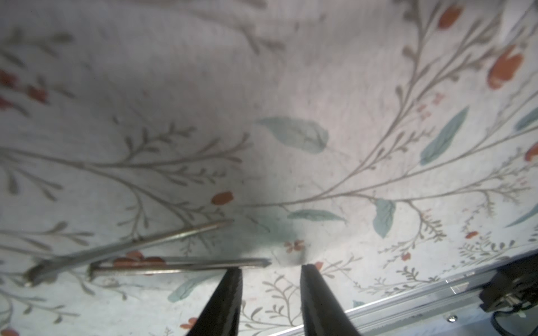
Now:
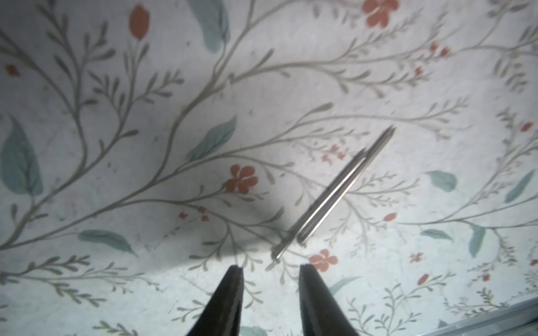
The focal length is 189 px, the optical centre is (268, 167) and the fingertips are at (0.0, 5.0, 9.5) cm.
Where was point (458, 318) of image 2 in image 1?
[378, 297]
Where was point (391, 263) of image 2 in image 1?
[257, 257]
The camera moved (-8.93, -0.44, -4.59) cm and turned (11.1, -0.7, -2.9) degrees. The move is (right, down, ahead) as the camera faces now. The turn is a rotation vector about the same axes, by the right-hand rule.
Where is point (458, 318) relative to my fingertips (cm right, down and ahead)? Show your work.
Match in image 1: (378, 297)
Lens distortion: small
With the camera's turn undone = (378, 297) rotated by (-11.1, 0.7, 2.9) degrees = (393, 369)
Disparity in x = 393 - 458 = -65 px
Pixels from centre = 393 - 268 = 125 px
Depth = (focal length · move right - pixels from centre · move ahead) / disparity = (189 · (-8.93) - 125 · (-4.59)) / (-65) = (-1687.77 - (-573.75)) / (-65) = -1114.02 / (-65) = 17.1 cm
Right of the camera ≈ 17.3 cm
Down from the camera ≈ 12.8 cm
Offset = (right, down, depth) - fingertips = (17.3, 12.8, 17.1) - (0.0, 5.0, 9.5) = (17.3, 7.8, 7.6) cm
Between the fingers? no
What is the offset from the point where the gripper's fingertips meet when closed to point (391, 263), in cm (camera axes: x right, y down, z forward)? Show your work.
Match in image 1: (257, 257)
Lens distortion: small
With the camera's turn undone = (257, 257) rotated by (-11.1, 0.7, 2.9) degrees = (252, 306)
Disparity in x = 252 - 391 = -139 px
Pixels from centre = 252 - 268 = -16 px
Depth = (focal length · move right - pixels from centre · move ahead) / disparity = (189 · (-8.93) - (-16) · (-4.59)) / (-139) = (-1687.77 - 73.44) / (-139) = -1761.21 / (-139) = 12.7 cm
Right of the camera ≈ 8.2 cm
Down from the camera ≈ 6.0 cm
Offset = (right, down, depth) - fingertips = (8.2, 6.0, 12.7) - (0.0, 5.0, 9.5) = (8.2, 1.0, 3.2) cm
Between the fingers? no
